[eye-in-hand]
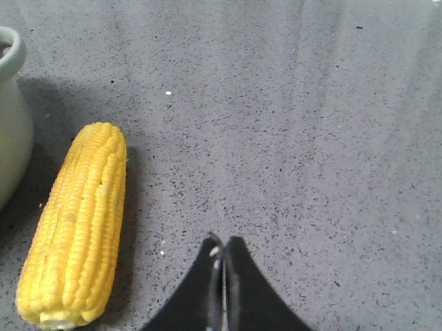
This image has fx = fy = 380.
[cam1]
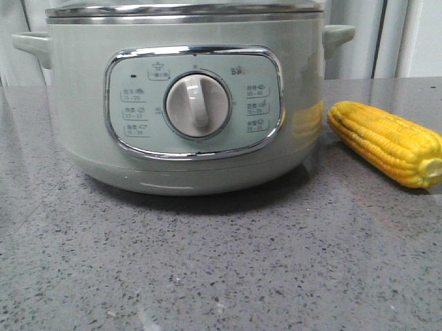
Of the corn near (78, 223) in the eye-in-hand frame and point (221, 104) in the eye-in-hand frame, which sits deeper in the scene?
point (221, 104) in the eye-in-hand frame
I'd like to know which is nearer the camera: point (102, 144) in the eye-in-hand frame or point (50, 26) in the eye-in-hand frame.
point (102, 144) in the eye-in-hand frame
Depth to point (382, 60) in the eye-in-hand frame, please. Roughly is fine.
about 0.44 metres
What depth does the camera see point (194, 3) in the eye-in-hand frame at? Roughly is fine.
about 0.56 metres
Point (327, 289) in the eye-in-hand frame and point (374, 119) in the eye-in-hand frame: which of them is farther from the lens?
point (374, 119) in the eye-in-hand frame
